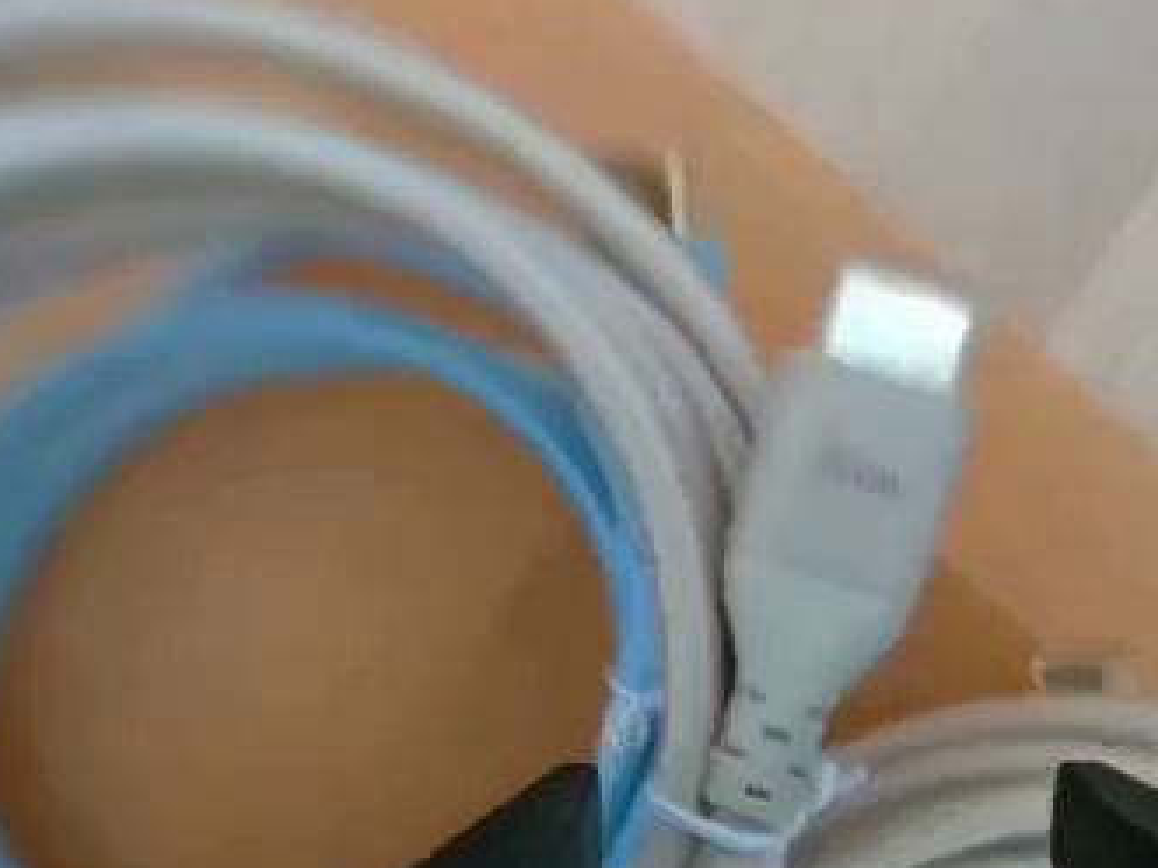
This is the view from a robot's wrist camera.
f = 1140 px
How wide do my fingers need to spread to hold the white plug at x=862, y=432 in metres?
roughly 0.020 m
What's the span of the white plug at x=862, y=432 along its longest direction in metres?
roughly 0.056 m
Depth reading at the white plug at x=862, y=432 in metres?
roughly 0.110 m
